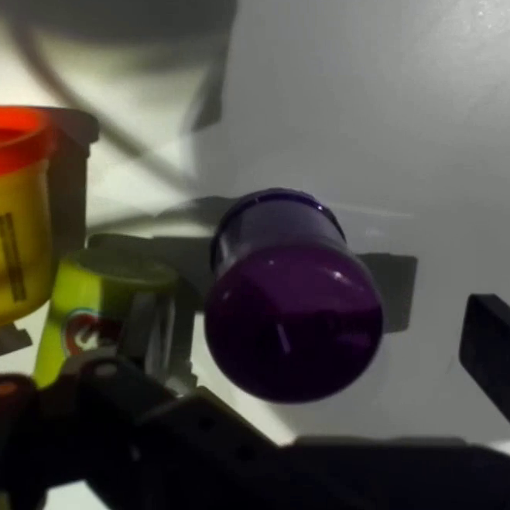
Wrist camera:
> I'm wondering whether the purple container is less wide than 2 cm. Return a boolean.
false
